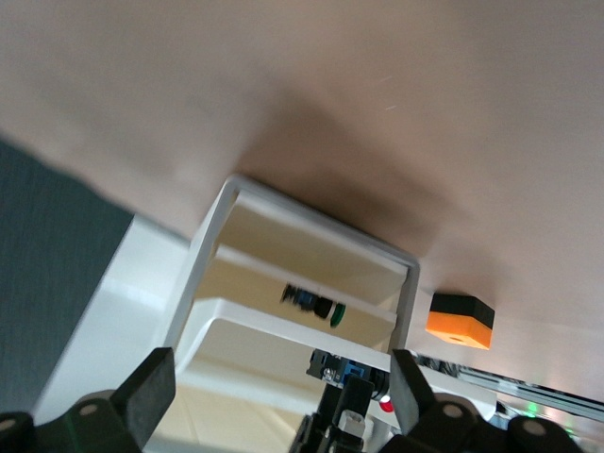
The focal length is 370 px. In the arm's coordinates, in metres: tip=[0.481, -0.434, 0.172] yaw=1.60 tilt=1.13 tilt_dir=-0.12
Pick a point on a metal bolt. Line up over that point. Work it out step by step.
Metal bolt: at (531, 427)
Going straight down, the gripper lands at: (374, 74)
Error right in the picture ≈ 0.072 m
Error up in the picture ≈ 0.067 m, ignoring height (the point only appears below the landing spot because of the viewpoint)
Picture right, in the arm's axes = (cos(yaw), sin(yaw)) = (cos(1.60), sin(1.60)) = (-0.029, 1.000)
Picture up, in the arm's axes = (-sin(yaw), cos(yaw)) = (-1.000, -0.029)
Move = error right * picture right + error up * picture up = 0.072 * (-0.029, 1.000) + 0.067 * (-1.000, -0.029) = (-0.069, 0.070) m
New position = tip + move = (0.481, -0.434) + (-0.069, 0.070) = (0.412, -0.364) m
Length of the move = sqrt((-0.069)^2 + 0.070^2) = 0.098 m
Lined up to begin with (within 0.02 m)? 0.098 >= 0.02, so no
